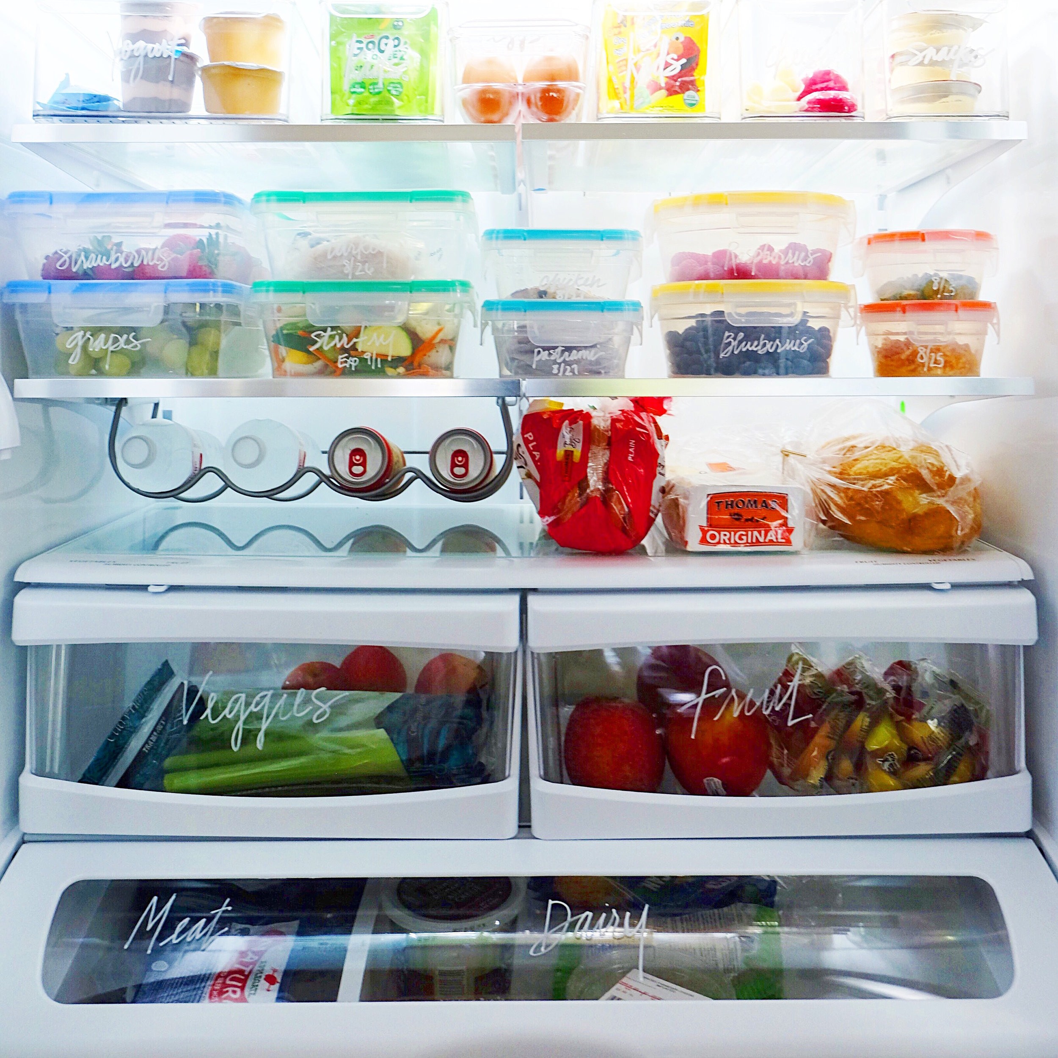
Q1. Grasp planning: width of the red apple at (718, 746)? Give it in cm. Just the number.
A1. 8.0

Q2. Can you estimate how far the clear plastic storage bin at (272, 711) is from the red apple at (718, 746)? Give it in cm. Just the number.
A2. 34.2

